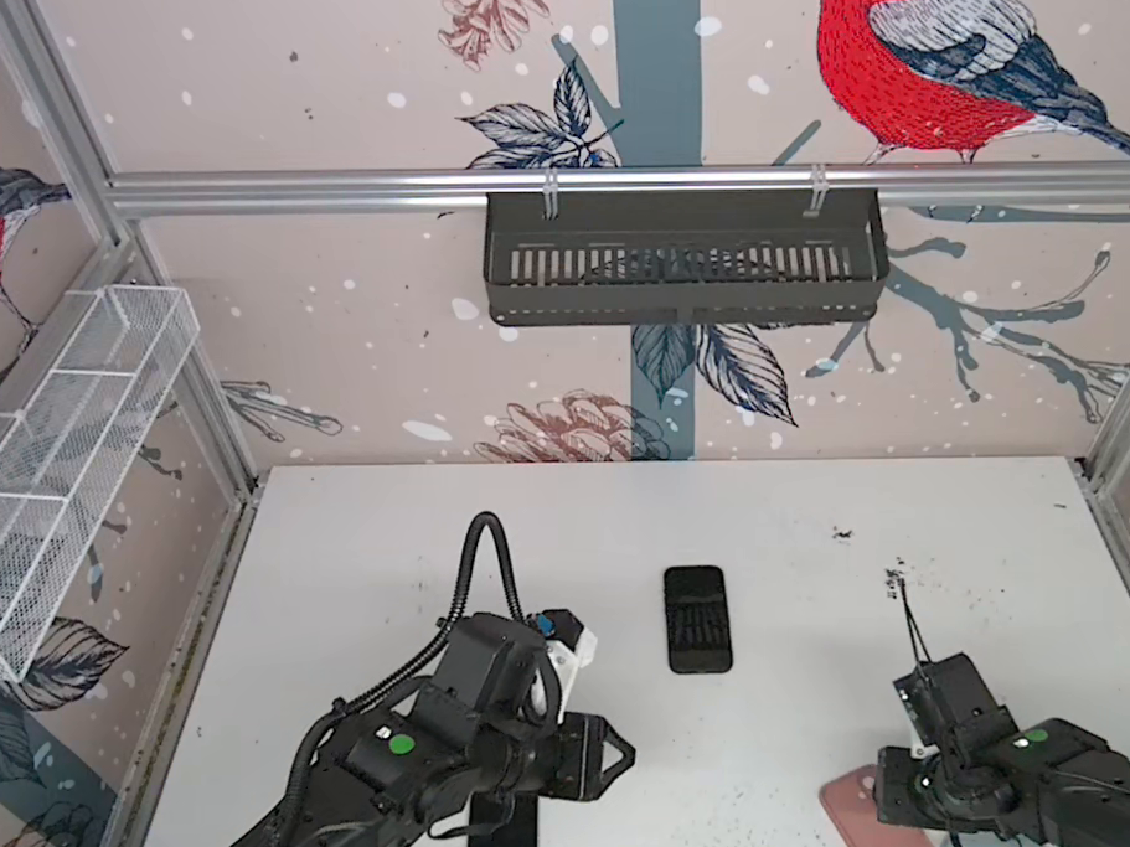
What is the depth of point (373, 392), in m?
1.174
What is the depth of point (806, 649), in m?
1.075
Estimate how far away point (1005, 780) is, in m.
0.629
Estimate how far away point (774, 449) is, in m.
1.256
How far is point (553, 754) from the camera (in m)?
0.687
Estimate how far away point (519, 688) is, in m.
0.630
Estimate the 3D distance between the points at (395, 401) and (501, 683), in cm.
68.4
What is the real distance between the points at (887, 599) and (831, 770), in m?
0.246
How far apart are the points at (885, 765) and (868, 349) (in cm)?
56.6
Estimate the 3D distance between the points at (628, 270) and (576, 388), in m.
0.180
